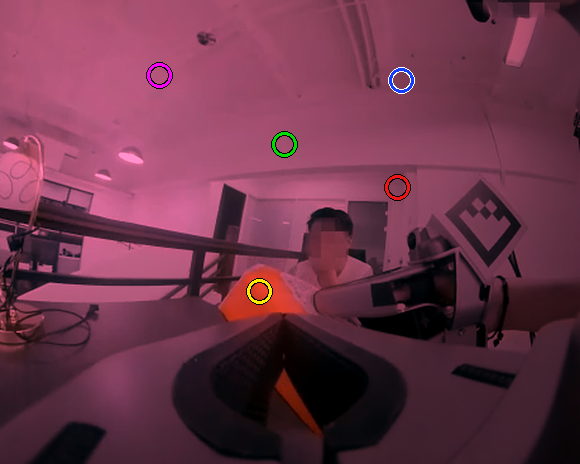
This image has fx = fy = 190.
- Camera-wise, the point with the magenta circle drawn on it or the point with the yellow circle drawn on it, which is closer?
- the point with the yellow circle drawn on it
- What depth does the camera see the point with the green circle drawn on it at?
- about 2.60 m
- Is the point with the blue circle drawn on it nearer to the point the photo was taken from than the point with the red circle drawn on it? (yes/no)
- yes
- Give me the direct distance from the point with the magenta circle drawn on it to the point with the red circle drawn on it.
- about 4.82 m
